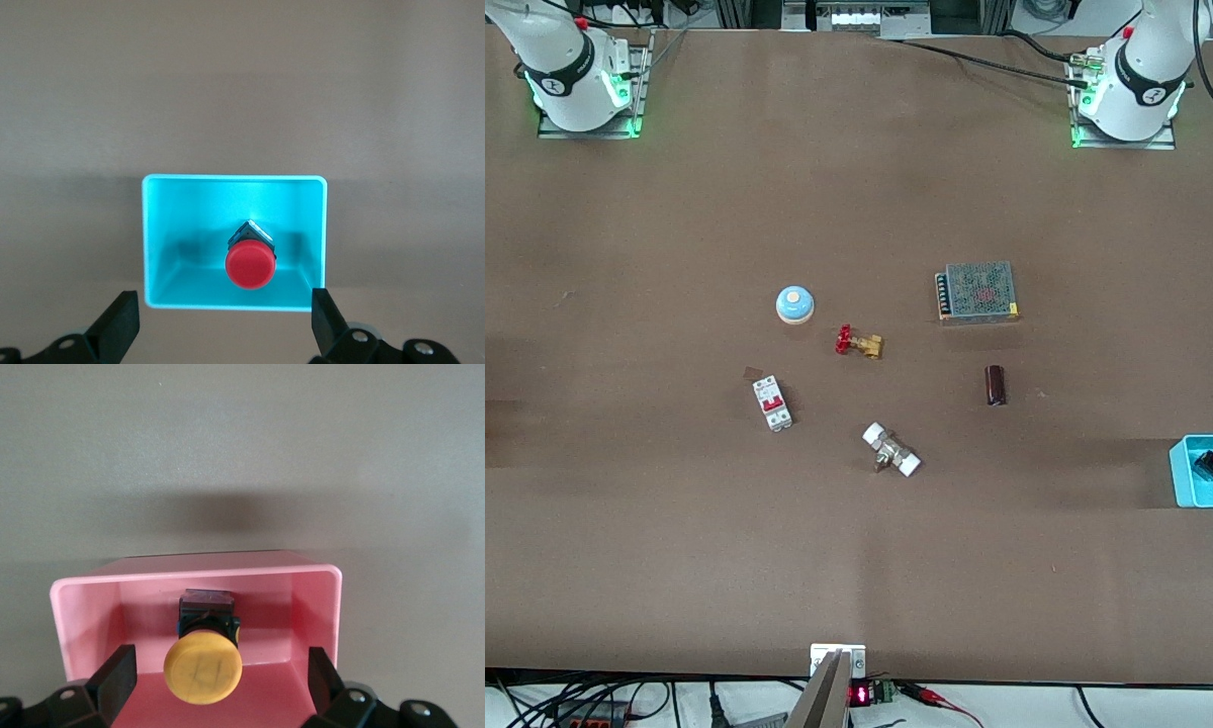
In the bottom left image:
> For alignment with the pink bin seen at (x=318, y=606), is a rightward move of the end effector required? Yes or no?
Yes
> I need the distance between the fingertips and the yellow button seen at (x=203, y=668). Answer in a sentence.
The straight-line distance between the gripper tips and the yellow button seen at (x=203, y=668) is 0.024 m.
> Teleop check — nudging the hand 0.04 m forward, would it still be short of the pink bin seen at (x=318, y=606)? Yes or no?
No
> Identify whether the end effector should move up or down in the wrist image to point at the pink bin seen at (x=318, y=606). Answer in a sentence.
In the camera picture, the jaws need to travel toward the pink bin seen at (x=318, y=606) by going up.
